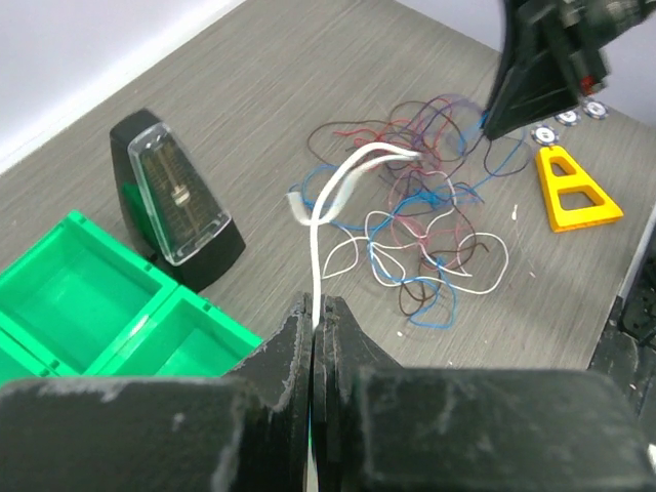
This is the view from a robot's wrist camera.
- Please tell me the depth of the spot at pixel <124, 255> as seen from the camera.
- 42.5 centimetres
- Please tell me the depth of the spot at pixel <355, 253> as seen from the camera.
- 53.3 centimetres
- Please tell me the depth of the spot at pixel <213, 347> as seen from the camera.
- 46.5 centimetres
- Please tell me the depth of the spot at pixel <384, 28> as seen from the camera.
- 74.0 centimetres
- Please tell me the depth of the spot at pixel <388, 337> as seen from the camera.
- 48.7 centimetres
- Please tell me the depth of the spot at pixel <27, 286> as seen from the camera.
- 46.5 centimetres
